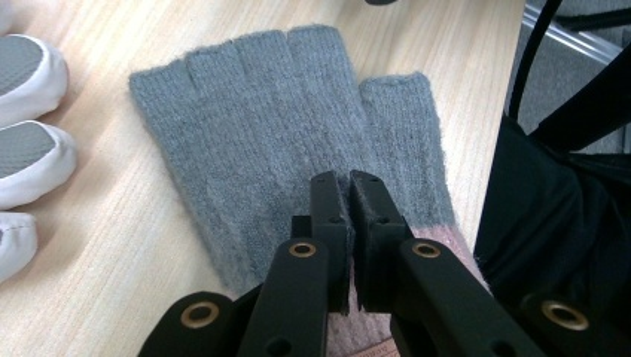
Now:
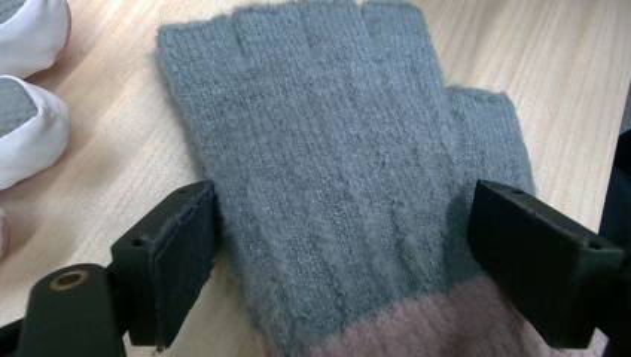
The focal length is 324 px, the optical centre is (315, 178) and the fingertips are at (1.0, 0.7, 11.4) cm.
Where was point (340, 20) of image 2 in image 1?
[268, 48]
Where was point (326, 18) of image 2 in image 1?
[257, 49]
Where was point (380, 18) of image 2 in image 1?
[300, 41]
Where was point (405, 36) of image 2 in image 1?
[321, 51]
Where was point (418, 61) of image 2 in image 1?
[332, 68]
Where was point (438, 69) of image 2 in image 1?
[350, 71]
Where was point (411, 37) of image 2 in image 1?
[326, 51]
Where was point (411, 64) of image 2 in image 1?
[326, 72]
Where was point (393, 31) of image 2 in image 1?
[311, 50]
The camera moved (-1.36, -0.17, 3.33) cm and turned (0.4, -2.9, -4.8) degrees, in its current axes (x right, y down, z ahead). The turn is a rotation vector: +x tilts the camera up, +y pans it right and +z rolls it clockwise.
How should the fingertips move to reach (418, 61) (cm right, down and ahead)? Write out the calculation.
Same point in image 1: (332, 68)
Lens distortion: small
With the camera's turn undone = (332, 68) rotated by (-0.4, 2.9, 4.8) degrees = (358, 73)
Parallax in x = 358 - 418 = -60 px
Pixels from centre = 358 - 315 = 43 px
Depth = (focal length × move right - pixels from centre × move ahead) / parallax = (324 × (-1.36) - 43 × 3.33) / (-60) = (-440.64 - 143.19) / (-60) = -583.83 / (-60) = 9.7 cm
Right of the camera = (x - centre x) × depth / focal length = (418 - 315) × 9.7 / 324 = 3.1 cm
Down from the camera = (y - centre y) × depth / focal length = (61 - 178) × 9.7 / 324 = -3.5 cm
Offset = (right, down, depth) - fingertips = (3.1, -3.5, 9.7) - (1.0, 0.7, 11.4) = (2.1, -4.2, -1.7) cm
Would closing now pinch that exact spot? no
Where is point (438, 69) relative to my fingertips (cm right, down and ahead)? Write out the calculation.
Same point in image 1: (350, 71)
Lens distortion: small
With the camera's turn undone = (350, 71) rotated by (-0.4, 2.9, 4.8) degrees = (375, 77)
Parallax in x = 375 - 438 = -63 px
Pixels from centre = 375 - 315 = 60 px
Depth = (focal length × move right - pixels from centre × move ahead) / parallax = (324 × (-1.36) - 60 × 3.33) / (-63) = (-440.64 - 199.8) / (-63) = -640.44 / (-63) = 10.2 cm
Right of the camera = (x - centre x) × depth / focal length = (438 - 315) × 10.2 / 324 = 3.9 cm
Down from the camera = (y - centre y) × depth / focal length = (69 - 178) × 10.2 / 324 = -3.4 cm
Offset = (right, down, depth) - fingertips = (3.9, -3.4, 10.2) - (1.0, 0.7, 11.4) = (2.9, -4.1, -1.2) cm
Would closing now pinch that exact spot? no
